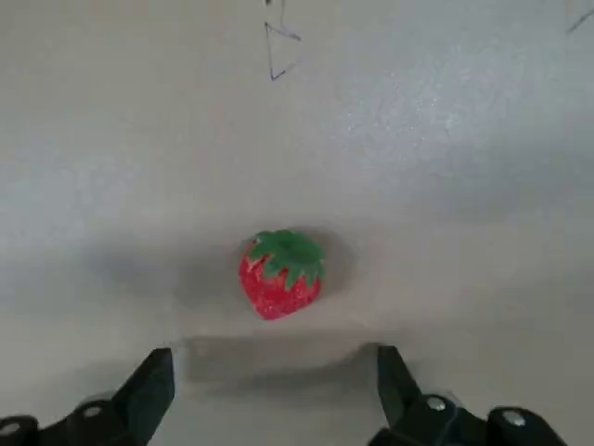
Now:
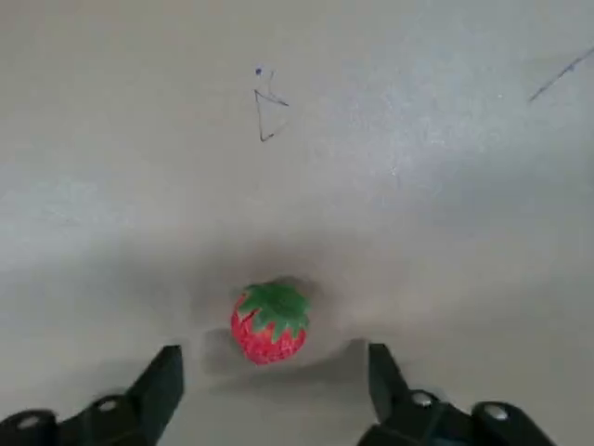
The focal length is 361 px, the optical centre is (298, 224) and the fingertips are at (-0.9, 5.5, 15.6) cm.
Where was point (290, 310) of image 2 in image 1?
[304, 256]
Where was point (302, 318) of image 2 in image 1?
[317, 266]
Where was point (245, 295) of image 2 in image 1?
[255, 242]
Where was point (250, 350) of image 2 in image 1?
[260, 302]
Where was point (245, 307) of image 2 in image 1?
[256, 253]
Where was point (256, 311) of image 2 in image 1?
[268, 257]
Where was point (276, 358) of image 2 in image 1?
[288, 309]
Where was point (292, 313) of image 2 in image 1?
[307, 259]
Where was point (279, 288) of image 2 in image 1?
[292, 235]
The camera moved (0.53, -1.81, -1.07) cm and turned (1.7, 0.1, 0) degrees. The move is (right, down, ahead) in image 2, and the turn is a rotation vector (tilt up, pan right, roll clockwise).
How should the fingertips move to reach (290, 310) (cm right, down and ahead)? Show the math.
Same point in image 1: (304, 256)
Lens distortion: small
Corrected for the turn = (304, 256) rotated by (-1.7, -0.1, 0) degrees = (303, 267)
Shift in y = 267 − 310 = -43 px
Pixels from centre = 267 − 224 = 43 px
Depth = (focal length × move down − pixels from centre × move ahead) ÷ shift = (361 × (-1.81) − 43 × (-1.07)) ÷ (-43) = (-653.41 − (-46.01)) ÷ (-43) = -607.4 ÷ (-43) = 14.1 cm
Right of the camera = (x − centre x) × depth ÷ focal length = (290 − 298) × 14.1 ÷ 361 = -0.3 cm
Down from the camera = (y − centre y) × depth ÷ focal length = (310 − 224) × 14.1 ÷ 361 = 3.4 cm
From the fingertips = (right, down, depth) − fingertips = (-0.3, 3.4, 14.1) − (-0.9, 5.5, 15.6) = (0.6, -2.1, -1.5) cm
Between the fingers? no
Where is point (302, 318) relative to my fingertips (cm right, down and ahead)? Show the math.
Same point in image 1: (317, 266)
Lens distortion: small
Corrected for the turn = (317, 266) rotated by (-1.7, -0.1, 0) degrees = (316, 277)
Shift in y = 277 − 318 = -41 px
Pixels from centre = 277 − 224 = 53 px
Depth = (focal length × move down − pixels from centre × move ahead) ÷ shift = (361 × (-1.81) − 53 × (-1.07)) ÷ (-41) = (-653.41 − (-56.71)) ÷ (-41) = -596.7 ÷ (-41) = 14.6 cm
Right of the camera = (x − centre x) × depth ÷ focal length = (302 − 298) × 14.6 ÷ 361 = 0.2 cm
Down from the camera = (y − centre y) × depth ÷ focal length = (318 − 224) × 14.6 ÷ 361 = 3.8 cm
From the fingertips = (right, down, depth) − fingertips = (0.2, 3.8, 14.6) − (-0.9, 5.5, 15.6) = (1.1, -1.7, -1.0) cm
Between the fingers? maybe
